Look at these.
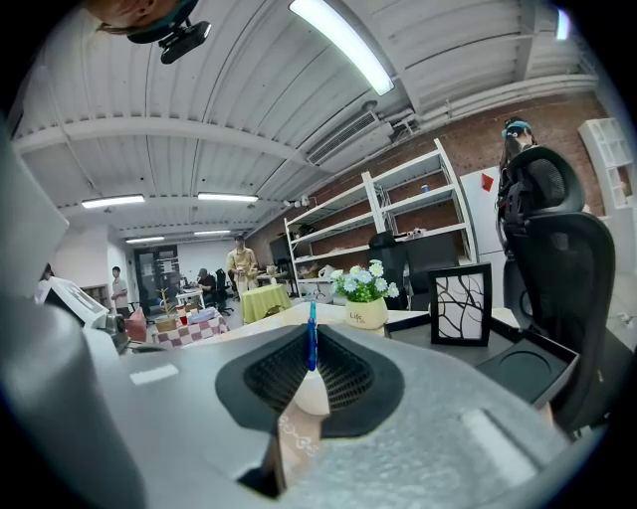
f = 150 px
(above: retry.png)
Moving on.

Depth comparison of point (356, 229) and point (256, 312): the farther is point (356, 229).
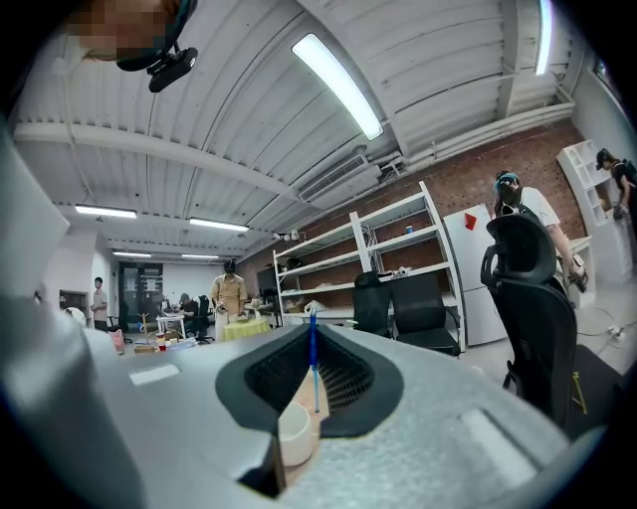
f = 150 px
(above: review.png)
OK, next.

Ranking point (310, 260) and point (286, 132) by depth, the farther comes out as point (310, 260).
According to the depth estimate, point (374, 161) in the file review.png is 204 cm from the camera.
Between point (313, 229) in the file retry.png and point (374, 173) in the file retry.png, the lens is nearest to point (374, 173) in the file retry.png.
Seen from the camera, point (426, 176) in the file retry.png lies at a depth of 177 cm.
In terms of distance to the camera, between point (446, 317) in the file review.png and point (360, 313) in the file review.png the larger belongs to point (360, 313) in the file review.png.
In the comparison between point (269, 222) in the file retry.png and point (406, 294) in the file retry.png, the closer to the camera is point (406, 294) in the file retry.png.
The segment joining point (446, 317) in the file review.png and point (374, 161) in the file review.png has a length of 225 cm.
